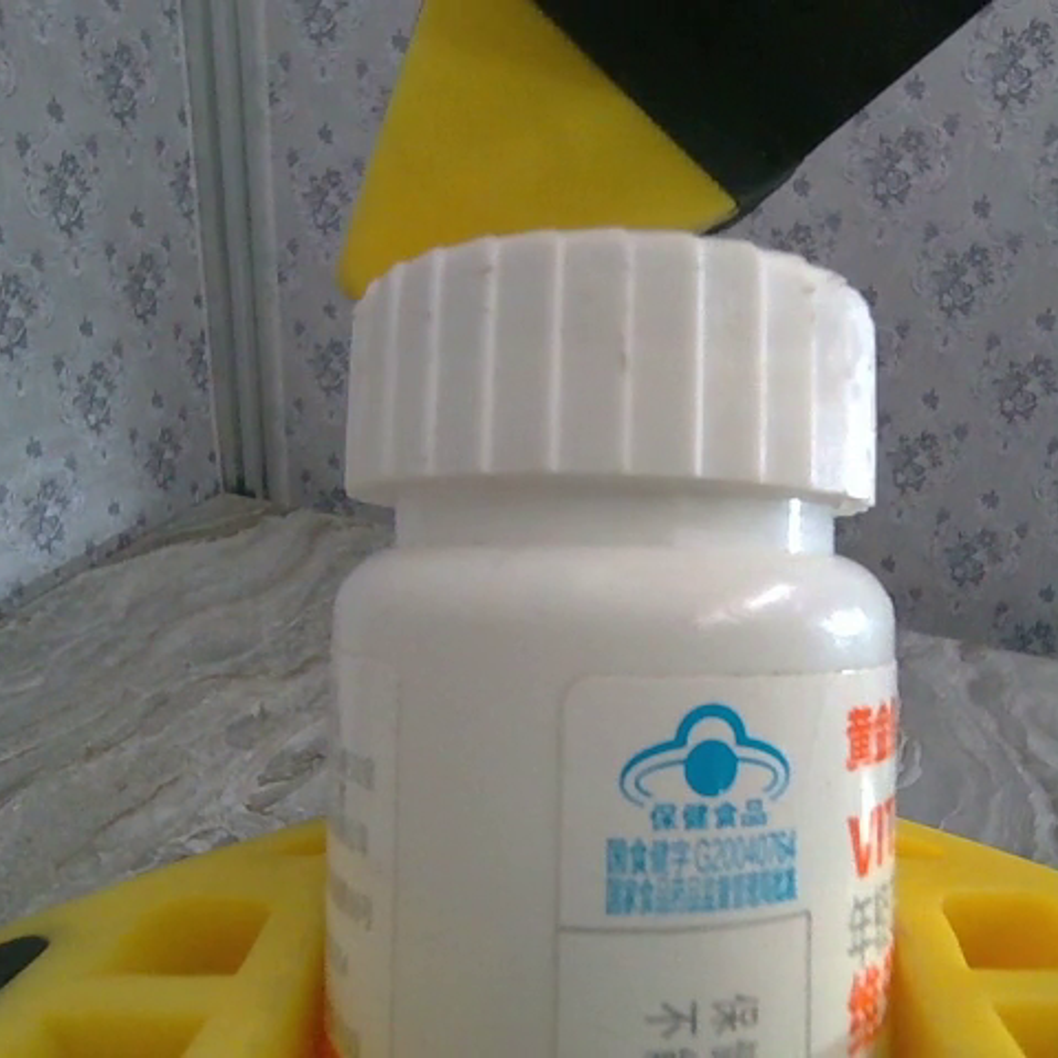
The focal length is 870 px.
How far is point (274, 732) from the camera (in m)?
0.441
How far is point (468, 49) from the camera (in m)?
0.120
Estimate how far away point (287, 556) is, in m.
0.609
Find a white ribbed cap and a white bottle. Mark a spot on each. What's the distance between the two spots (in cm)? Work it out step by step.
White ribbed cap: at (545, 353), depth ≈ 5.2 cm
White bottle: at (613, 810), depth ≈ 4.9 cm
Offset in the image plane ≈ 2.7 cm
Depth offset = 5.2 - 4.9 = 0.3 cm
Total distance = sqrt(offset in the image plane^2 + depth offset^2) = sqrt(2.7^2 + 0.3^2) = 2.7 cm
